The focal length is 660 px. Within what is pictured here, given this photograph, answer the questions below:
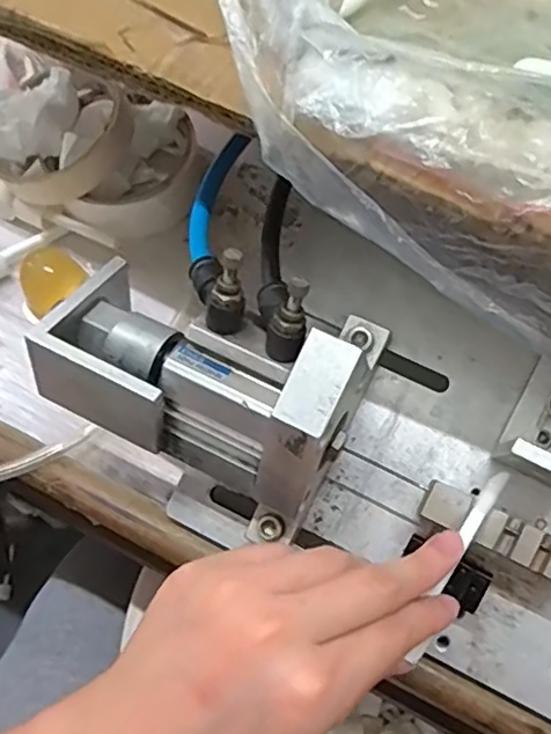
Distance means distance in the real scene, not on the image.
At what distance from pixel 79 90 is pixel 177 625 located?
33.3cm

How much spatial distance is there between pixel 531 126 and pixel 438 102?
0.100 feet

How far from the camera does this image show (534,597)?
0.896ft

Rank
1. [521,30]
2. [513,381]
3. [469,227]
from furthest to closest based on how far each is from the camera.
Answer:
1. [513,381]
2. [521,30]
3. [469,227]

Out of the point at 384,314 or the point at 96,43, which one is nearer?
the point at 96,43

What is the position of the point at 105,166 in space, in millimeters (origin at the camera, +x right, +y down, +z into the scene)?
(-91, -107, 376)

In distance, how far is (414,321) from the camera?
30.4 cm

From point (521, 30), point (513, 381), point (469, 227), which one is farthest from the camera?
point (513, 381)

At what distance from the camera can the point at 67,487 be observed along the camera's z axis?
0.329m

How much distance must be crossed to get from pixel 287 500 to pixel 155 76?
0.539ft

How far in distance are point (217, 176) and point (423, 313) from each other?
0.112m

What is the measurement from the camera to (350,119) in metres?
0.218

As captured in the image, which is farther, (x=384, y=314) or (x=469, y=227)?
(x=384, y=314)

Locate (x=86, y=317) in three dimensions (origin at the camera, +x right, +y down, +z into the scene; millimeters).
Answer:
(-81, -20, 291)

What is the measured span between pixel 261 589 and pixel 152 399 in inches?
3.49

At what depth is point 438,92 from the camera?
0.724 feet

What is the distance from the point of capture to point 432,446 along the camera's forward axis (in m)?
0.293

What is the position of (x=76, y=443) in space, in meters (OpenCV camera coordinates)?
(-0.100, 0.040, 0.338)

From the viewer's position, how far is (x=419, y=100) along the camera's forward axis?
0.219 m

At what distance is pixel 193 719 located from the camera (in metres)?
0.185

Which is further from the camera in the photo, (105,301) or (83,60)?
(105,301)

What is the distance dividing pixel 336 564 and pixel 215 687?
58 mm

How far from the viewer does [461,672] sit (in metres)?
0.274
